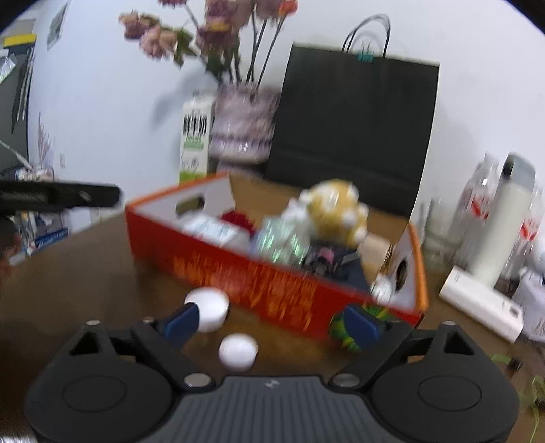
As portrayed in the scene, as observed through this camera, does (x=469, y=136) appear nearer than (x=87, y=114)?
Yes

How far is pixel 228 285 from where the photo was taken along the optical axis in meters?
0.234

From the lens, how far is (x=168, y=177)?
70.3cm

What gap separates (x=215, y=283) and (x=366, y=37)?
20.48 inches

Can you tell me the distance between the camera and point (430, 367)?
5.5cm

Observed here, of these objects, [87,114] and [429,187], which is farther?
[87,114]

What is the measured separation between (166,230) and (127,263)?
0.102 meters

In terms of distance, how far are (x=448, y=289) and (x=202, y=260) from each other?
12.63 inches

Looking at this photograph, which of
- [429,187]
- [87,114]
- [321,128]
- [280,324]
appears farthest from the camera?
[87,114]

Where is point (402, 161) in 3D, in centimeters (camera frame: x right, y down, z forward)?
(19.2, -12.6, 33.0)

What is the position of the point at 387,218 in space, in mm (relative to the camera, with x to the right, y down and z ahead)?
(175, -42, 361)

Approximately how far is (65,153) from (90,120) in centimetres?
40.9

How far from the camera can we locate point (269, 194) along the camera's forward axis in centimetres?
43.3

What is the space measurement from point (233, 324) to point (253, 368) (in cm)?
5.3

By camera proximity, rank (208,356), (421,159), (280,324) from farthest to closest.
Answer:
(421,159)
(280,324)
(208,356)

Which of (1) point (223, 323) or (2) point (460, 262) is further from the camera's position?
(2) point (460, 262)

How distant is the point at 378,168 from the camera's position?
0.354 meters

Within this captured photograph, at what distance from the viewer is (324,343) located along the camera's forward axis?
219 mm

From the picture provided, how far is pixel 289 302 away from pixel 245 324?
5.5 cm

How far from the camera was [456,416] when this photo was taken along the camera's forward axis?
0.113 ft

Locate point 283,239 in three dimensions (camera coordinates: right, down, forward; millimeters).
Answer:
(10, -7, 263)

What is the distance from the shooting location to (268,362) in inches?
7.81

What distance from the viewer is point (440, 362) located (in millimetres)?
56
